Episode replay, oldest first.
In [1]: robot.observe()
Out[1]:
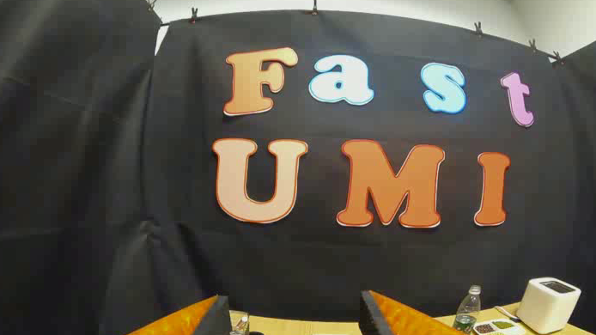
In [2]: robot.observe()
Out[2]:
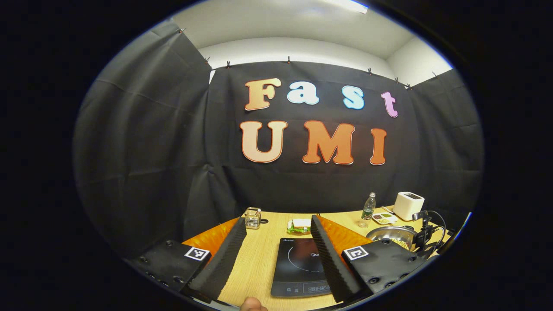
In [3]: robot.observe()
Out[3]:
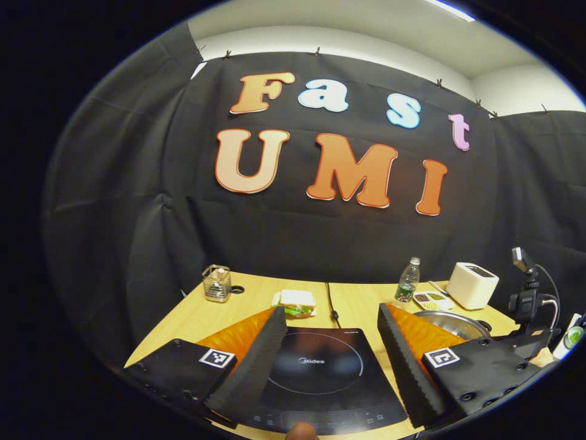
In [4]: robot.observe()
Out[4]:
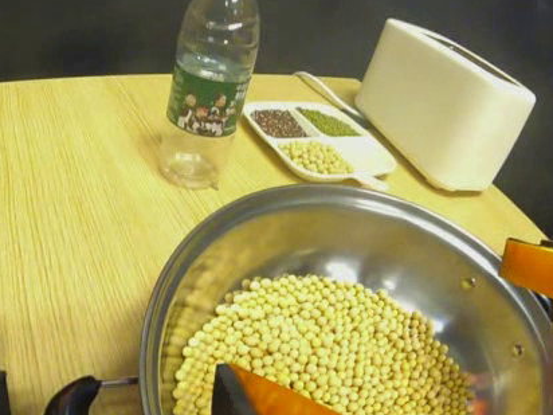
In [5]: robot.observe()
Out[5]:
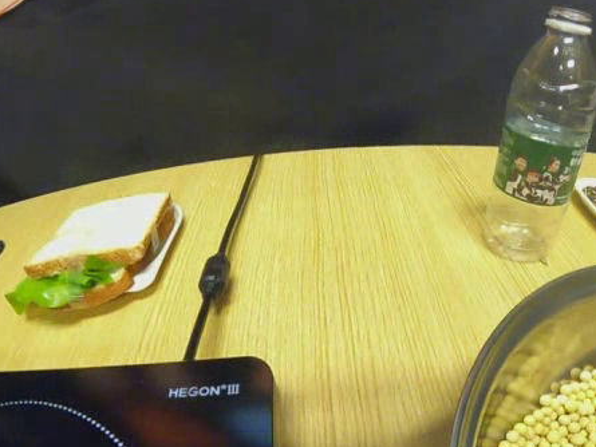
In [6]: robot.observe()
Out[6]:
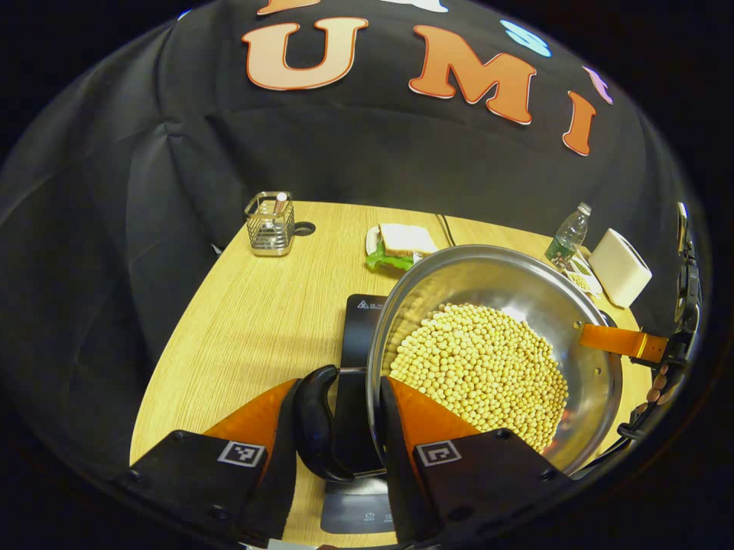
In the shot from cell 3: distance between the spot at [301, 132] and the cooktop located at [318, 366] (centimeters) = 88.1
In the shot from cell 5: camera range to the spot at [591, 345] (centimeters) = 17.4
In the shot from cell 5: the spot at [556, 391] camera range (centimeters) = 17.0
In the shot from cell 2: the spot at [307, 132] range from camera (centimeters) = 88.5
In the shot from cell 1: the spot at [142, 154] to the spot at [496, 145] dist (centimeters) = 132.6
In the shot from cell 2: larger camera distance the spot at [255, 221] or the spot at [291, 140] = spot at [291, 140]
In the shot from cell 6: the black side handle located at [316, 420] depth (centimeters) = 9.7
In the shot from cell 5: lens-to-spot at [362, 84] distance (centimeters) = 53.2
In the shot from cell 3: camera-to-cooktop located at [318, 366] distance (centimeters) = 26.6
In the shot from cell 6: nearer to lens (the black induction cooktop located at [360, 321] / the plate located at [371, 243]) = black induction cooktop
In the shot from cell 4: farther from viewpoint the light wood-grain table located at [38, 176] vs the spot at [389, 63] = spot at [389, 63]
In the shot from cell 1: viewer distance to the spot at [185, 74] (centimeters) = 96.0
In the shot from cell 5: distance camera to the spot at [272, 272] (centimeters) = 32.1
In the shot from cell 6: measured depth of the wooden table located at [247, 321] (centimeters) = 30.8
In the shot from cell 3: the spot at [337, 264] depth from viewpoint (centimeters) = 81.9
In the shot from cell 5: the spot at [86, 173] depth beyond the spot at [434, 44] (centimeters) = 11.4
